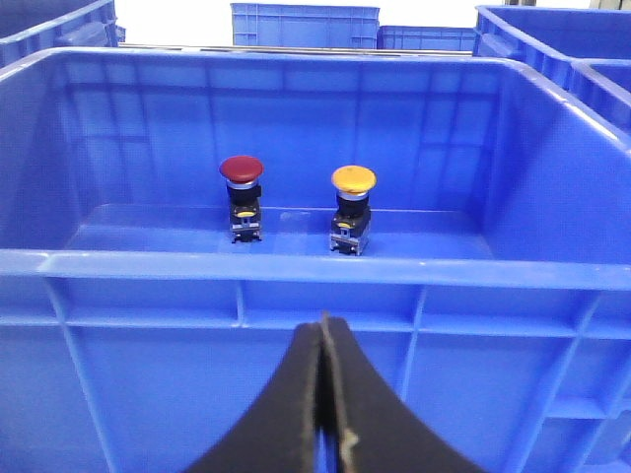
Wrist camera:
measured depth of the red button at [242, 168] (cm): 43.5
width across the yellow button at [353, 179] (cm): 3.8
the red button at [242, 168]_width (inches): 1.5
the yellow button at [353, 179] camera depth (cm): 42.0
